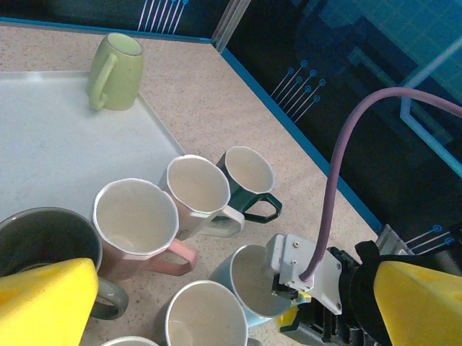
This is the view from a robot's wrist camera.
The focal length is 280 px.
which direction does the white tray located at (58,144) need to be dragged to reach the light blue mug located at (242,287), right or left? right
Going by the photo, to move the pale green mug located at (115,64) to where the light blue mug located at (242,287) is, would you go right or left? right
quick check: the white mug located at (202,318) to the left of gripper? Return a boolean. True
